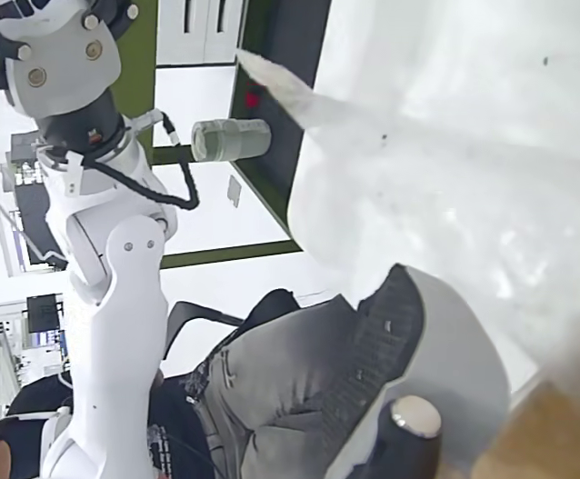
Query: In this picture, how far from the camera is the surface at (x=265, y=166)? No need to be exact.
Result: Somewhere near 89 centimetres.
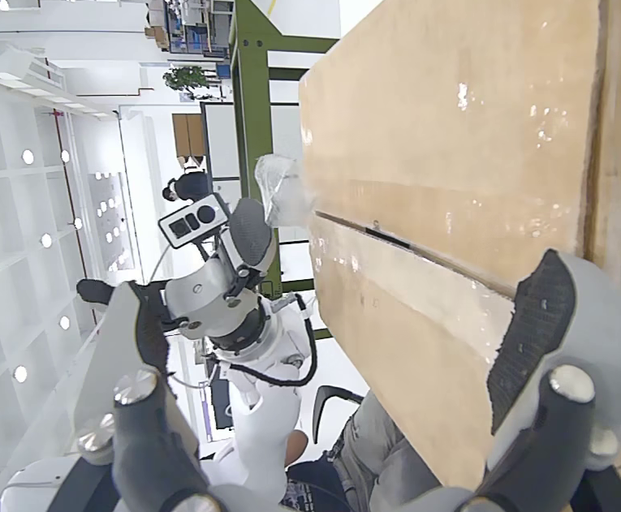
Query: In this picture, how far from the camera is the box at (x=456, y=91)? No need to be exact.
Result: Somewhere near 13 centimetres.
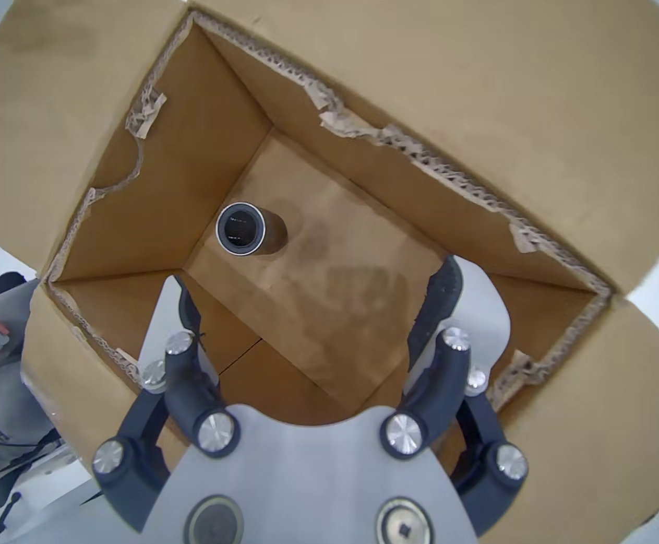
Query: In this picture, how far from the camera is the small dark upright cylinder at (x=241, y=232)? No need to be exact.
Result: Somewhere near 25 centimetres.
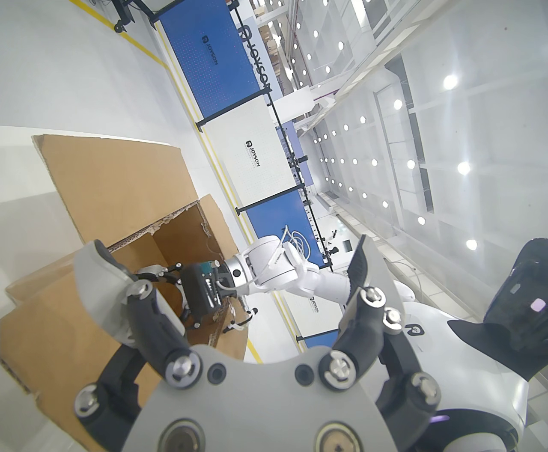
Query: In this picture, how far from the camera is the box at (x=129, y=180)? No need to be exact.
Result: Somewhere near 26 centimetres.
